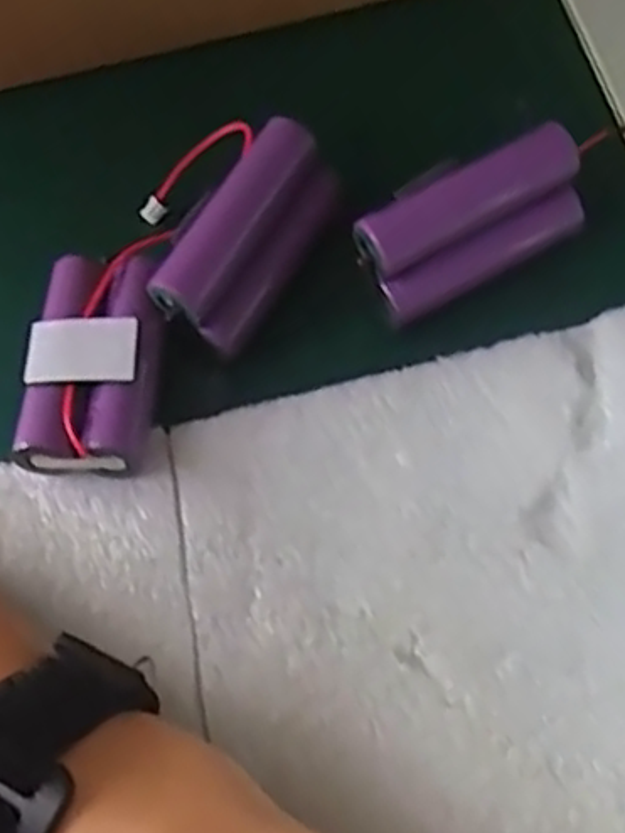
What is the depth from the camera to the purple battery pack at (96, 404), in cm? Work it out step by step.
Opposite edges: (88, 256), (57, 474)
Physical size parallel to the image plane: about 6.3 cm
Size in the image = sqrt((88 - 57)^2 + (474 - 256)^2) = 220 px
Focal length: about 1000 px
Depth = focal length * physical size / size in the image = 1000 * 6.3 / 220 = 28.6 cm
